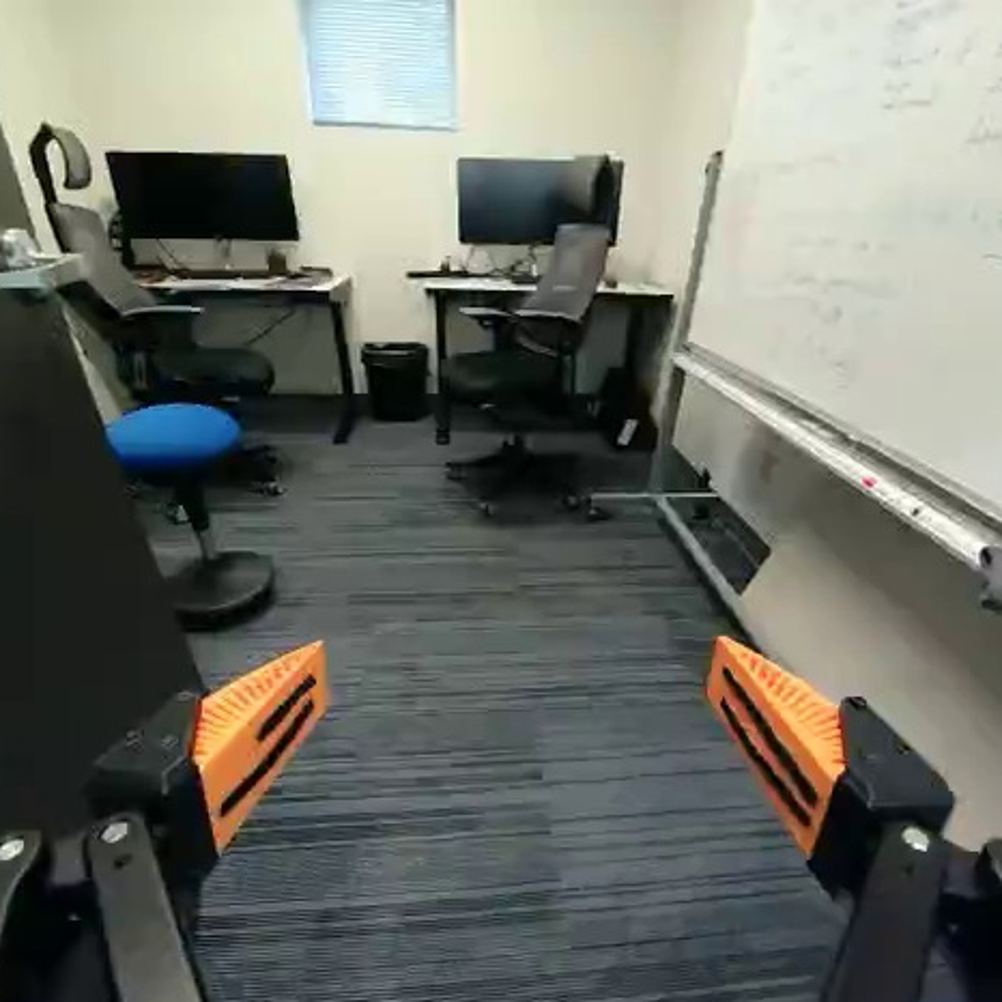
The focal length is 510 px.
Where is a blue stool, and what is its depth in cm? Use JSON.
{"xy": [166, 446], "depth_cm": 120.6}
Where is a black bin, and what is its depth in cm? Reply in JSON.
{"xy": [394, 366], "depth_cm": 288.7}
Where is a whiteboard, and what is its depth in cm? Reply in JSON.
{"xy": [940, 263], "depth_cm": 81.0}
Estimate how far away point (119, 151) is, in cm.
224.4
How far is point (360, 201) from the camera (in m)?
2.663
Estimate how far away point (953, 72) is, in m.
0.795
